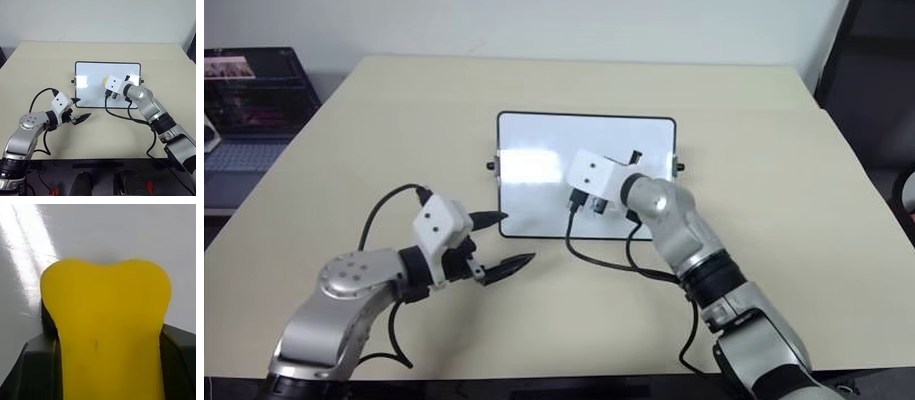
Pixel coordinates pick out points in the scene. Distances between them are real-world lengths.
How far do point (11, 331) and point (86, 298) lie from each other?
32 millimetres

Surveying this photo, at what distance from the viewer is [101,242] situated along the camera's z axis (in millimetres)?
125

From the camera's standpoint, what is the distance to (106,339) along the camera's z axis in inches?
3.56

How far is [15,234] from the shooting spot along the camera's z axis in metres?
0.121

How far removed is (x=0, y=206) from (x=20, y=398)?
7.4 centimetres

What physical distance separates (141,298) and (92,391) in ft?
0.089

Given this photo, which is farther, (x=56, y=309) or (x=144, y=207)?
(x=144, y=207)

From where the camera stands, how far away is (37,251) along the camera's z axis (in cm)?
12.1

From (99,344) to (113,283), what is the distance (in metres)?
0.017

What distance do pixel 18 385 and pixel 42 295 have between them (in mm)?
28

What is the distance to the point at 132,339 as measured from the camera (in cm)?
9.2

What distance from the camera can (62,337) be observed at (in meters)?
0.089

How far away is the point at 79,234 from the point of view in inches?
4.89

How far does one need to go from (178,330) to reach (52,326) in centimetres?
3.1

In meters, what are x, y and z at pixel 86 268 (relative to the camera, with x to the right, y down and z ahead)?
(-0.003, -0.009, 0.098)

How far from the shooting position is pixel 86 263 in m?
0.098

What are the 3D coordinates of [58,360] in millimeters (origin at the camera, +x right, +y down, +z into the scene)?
(-9, 13, 85)

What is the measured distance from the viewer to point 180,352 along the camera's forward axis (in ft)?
0.271

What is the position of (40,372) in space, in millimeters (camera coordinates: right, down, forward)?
(-12, 14, 77)
